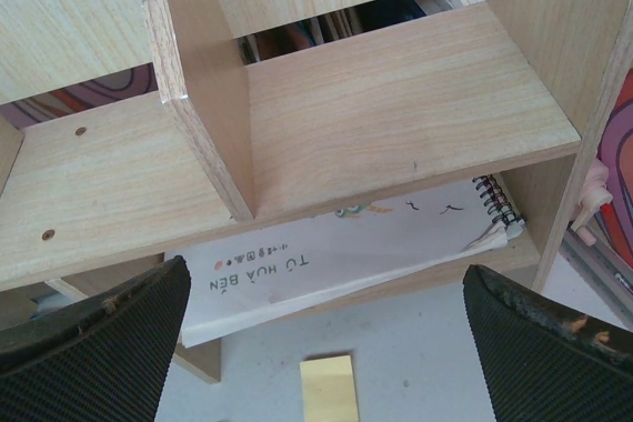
Query: distance from fingertips to the shelf board located at (429, 101)? Roughly is fine.
Result: 16 cm
Query: Should the end effector go left or right so it's aligned with the spiral-bound notebook?
Result: left
Query: fingertips—the yellow sticky note distance? Roughly is fine.
Result: 32 cm
Query: How far does the bookshelf located at (503, 84) sit to either side of the jaws? Roughly is fine.
Result: right by 10 cm
Query: What's the remaining forward stroke to the spiral-bound notebook? Roughly is fine.
Result: 11 cm
Query: Tool tip moves 6 cm along its heading. Still short of the bookshelf located at (503, 84) afterwards? Write 1 for yes and 0 for no.
Result: 1
